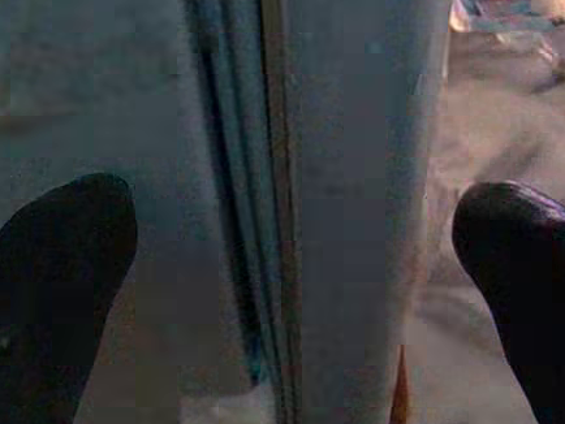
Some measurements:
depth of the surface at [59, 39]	8.5 cm
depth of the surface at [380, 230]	11.3 cm
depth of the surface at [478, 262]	9.5 cm
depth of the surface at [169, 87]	9.2 cm
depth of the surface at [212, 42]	8.7 cm
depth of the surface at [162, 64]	8.9 cm
